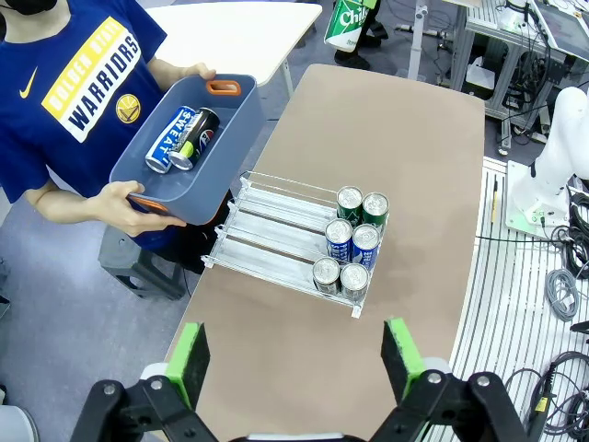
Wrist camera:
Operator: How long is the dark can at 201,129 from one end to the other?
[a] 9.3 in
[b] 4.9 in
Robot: b
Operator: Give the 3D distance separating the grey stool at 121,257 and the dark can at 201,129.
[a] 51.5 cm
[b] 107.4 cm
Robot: b
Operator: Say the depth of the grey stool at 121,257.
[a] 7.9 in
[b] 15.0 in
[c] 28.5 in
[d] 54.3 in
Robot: d
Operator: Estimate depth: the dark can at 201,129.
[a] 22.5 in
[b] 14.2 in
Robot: a
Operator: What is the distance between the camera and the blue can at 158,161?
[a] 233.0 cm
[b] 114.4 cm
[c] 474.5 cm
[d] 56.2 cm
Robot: d
